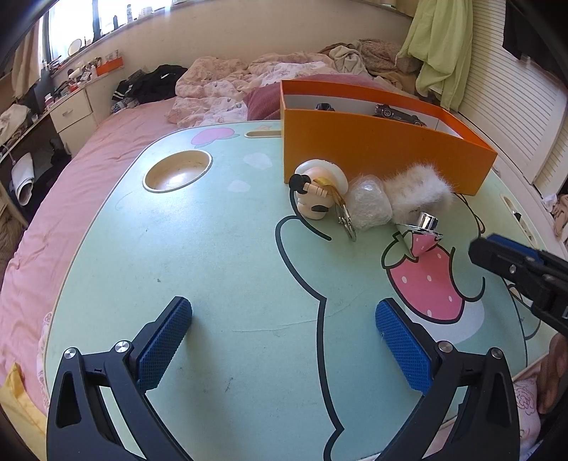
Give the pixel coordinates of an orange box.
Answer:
[383,149]

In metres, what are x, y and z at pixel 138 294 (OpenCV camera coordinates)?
(-0.107, 0.038, 0.123)

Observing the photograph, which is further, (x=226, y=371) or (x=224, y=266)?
(x=224, y=266)

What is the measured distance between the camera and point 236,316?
11.9 centimetres

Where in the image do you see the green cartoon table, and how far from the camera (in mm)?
[220, 248], 148 mm

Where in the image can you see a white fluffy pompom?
[419, 191]

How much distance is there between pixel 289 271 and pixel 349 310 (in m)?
0.045

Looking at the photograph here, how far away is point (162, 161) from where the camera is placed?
8.39 inches

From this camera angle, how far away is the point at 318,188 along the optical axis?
0.459 ft

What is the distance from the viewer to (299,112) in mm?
140

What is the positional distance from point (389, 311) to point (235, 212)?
13.1 cm

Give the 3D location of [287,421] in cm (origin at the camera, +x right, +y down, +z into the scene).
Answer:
(0.0, 9.1, 8.1)

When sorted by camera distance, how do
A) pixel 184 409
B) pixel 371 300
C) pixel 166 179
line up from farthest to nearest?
1. pixel 166 179
2. pixel 371 300
3. pixel 184 409

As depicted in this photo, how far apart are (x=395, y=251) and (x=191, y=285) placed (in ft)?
0.480

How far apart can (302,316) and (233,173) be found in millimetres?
150

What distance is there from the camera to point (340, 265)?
140mm

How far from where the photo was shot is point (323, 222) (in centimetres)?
16.2

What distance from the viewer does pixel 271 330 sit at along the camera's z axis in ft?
0.375

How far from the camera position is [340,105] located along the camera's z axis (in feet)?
0.753

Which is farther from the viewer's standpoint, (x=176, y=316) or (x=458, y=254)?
(x=458, y=254)
